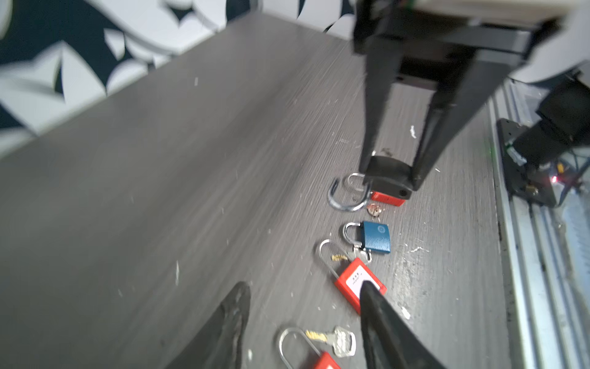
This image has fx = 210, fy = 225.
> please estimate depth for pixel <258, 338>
8.5 inches
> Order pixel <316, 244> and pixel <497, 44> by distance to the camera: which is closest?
pixel <497, 44>
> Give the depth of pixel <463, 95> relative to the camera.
4.4 inches
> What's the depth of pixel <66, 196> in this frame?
10.9 inches
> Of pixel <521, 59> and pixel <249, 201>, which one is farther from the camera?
pixel <249, 201>
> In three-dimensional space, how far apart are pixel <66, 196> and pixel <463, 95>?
17.4 inches
